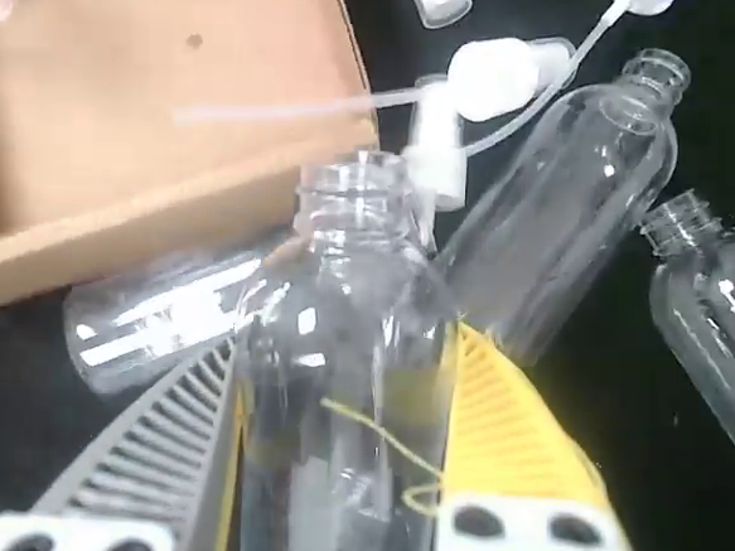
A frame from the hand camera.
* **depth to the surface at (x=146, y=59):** 28 cm
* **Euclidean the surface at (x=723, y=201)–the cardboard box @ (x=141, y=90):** 25 cm
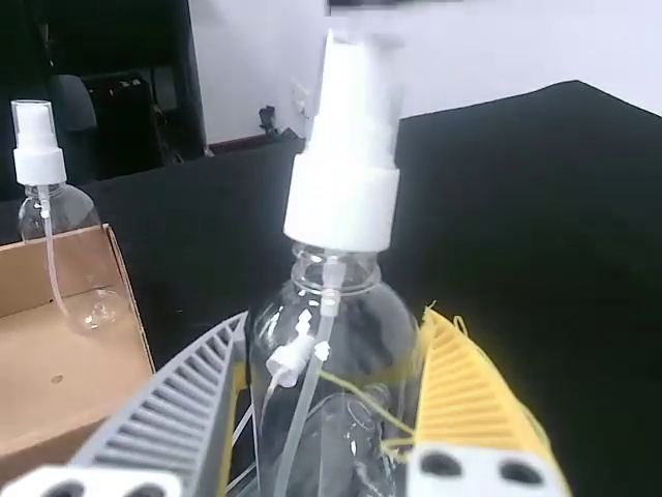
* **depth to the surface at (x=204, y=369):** 10 cm
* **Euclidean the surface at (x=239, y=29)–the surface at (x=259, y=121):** 35 cm
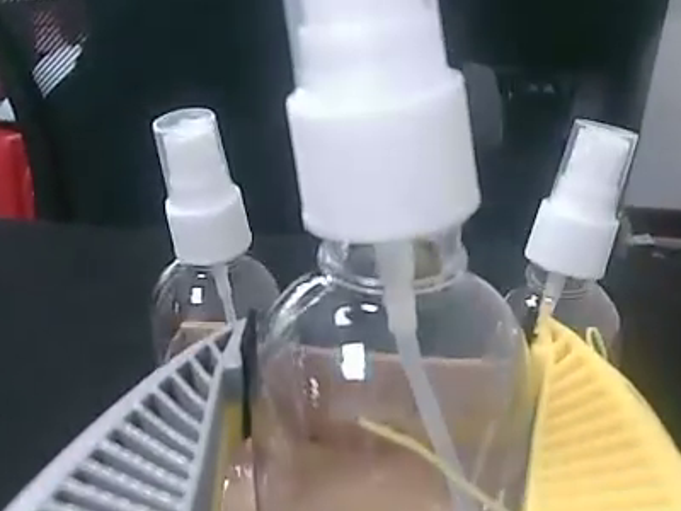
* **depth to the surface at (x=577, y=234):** 23 cm
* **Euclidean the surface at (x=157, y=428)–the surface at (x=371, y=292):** 3 cm
